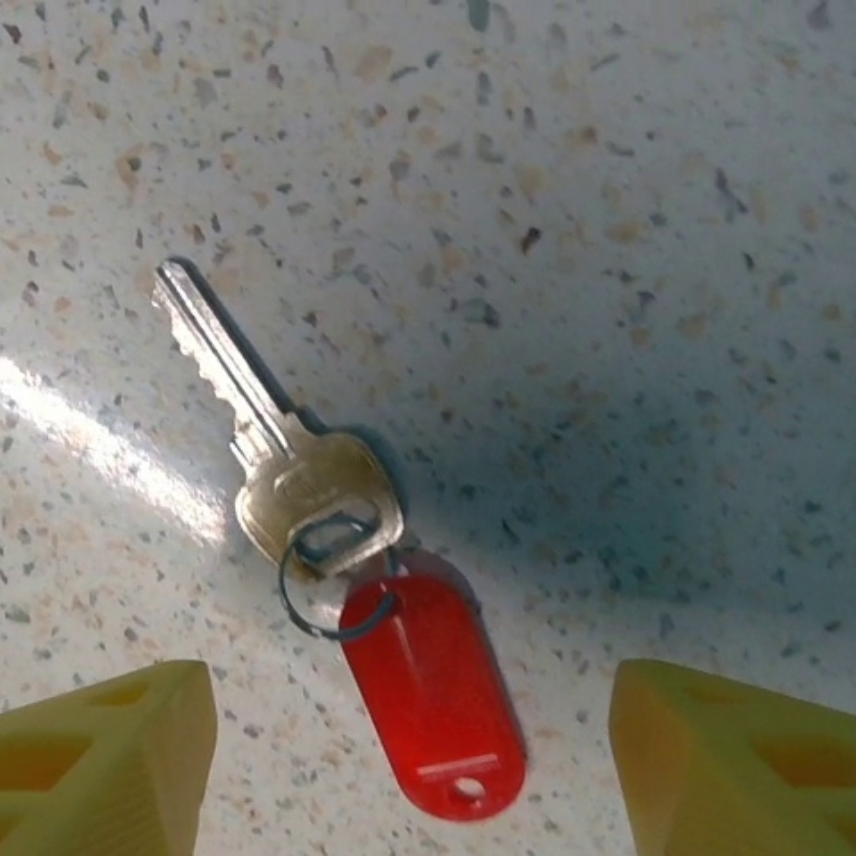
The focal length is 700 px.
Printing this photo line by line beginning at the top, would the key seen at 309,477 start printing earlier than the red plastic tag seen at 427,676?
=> yes
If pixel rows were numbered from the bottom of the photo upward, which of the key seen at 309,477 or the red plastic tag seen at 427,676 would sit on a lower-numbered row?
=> the red plastic tag
